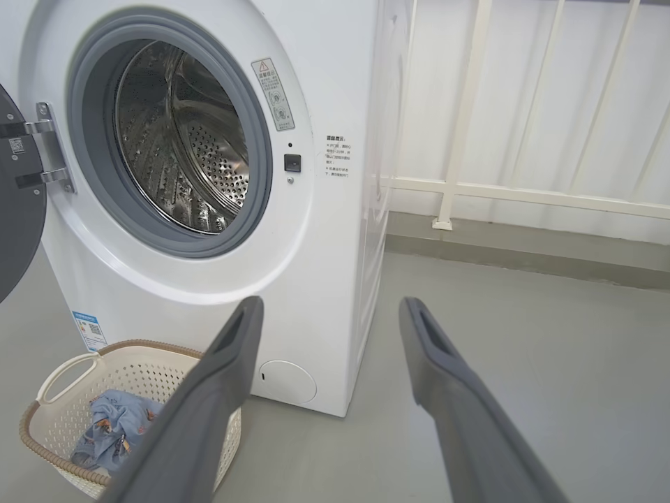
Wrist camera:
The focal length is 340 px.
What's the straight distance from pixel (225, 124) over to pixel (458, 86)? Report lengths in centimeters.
74.4 centimeters
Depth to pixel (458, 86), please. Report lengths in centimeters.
108.9 centimeters
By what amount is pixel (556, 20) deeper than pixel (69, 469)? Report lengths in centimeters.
58.6 centimeters
